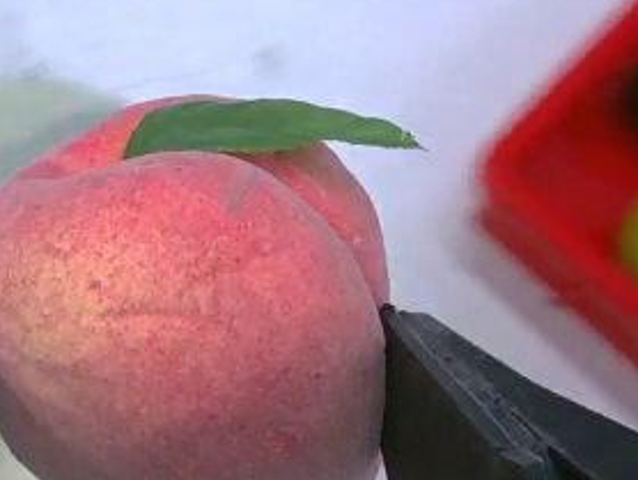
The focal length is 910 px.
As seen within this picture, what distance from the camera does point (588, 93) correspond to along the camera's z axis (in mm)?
469

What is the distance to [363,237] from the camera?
153 millimetres

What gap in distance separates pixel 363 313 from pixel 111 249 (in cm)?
3.8

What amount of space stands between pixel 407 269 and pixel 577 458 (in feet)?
1.301

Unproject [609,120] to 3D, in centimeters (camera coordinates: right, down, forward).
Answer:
(15.2, -6.4, 50.6)

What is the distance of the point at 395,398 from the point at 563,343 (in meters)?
0.368

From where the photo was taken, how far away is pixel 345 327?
12.8 cm

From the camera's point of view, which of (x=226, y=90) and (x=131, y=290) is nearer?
(x=131, y=290)

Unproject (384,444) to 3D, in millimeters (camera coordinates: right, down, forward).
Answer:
(10, 31, 144)

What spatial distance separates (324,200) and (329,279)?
0.024m

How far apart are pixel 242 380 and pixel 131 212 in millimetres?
27

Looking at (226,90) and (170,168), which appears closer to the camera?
(170,168)

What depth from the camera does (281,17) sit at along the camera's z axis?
20.21 inches

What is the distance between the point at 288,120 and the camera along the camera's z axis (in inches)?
5.86

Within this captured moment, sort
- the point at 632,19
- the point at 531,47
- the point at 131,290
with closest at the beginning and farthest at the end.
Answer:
the point at 131,290 < the point at 632,19 < the point at 531,47

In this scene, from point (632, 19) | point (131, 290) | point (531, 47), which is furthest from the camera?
point (531, 47)

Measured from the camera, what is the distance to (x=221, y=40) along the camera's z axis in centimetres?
50.4

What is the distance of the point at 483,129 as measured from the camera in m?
0.514

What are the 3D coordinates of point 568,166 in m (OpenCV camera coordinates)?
(0.129, -0.039, 0.498)

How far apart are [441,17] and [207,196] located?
43.1 cm

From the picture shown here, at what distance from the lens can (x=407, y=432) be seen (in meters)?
0.132

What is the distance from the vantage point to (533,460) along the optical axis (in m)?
0.090

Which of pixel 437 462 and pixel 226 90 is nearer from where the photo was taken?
pixel 437 462
